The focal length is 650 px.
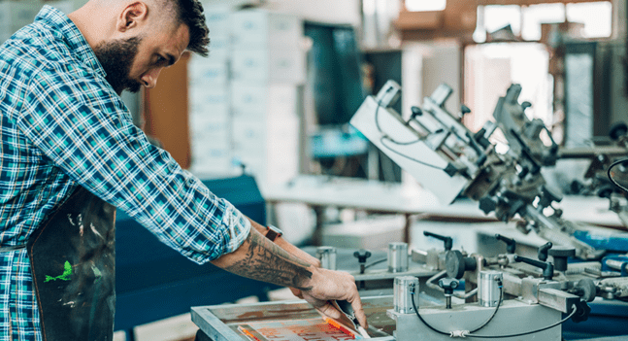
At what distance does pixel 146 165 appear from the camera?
1.00m

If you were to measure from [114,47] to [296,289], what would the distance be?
574mm

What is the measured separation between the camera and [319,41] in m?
5.94

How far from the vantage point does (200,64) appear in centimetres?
489

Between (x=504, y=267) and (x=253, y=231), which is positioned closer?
(x=253, y=231)

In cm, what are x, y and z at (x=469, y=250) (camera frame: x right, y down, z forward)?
(70, 36, 294)

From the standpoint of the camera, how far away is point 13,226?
1073 mm

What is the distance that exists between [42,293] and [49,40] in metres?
0.42

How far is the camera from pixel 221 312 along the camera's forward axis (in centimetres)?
132

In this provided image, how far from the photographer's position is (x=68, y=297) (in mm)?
1126

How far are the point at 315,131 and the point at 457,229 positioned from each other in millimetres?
2917

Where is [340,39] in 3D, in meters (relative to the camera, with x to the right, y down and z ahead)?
(0.24, -1.21, 6.05)

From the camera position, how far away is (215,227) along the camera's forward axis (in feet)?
3.39

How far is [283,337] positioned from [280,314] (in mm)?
191

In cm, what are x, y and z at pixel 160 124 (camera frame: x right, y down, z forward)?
(-119, -35, 500)

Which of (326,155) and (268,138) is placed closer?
(268,138)

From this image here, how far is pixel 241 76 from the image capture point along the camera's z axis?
190 inches

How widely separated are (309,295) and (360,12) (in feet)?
20.7

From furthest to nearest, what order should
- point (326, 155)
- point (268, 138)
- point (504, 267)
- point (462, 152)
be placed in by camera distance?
point (326, 155) > point (268, 138) > point (462, 152) > point (504, 267)

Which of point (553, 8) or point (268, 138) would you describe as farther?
point (553, 8)

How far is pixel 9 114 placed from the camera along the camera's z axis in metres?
1.00

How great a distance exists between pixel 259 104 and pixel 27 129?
3808 millimetres

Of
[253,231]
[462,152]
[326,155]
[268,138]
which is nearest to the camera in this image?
[253,231]
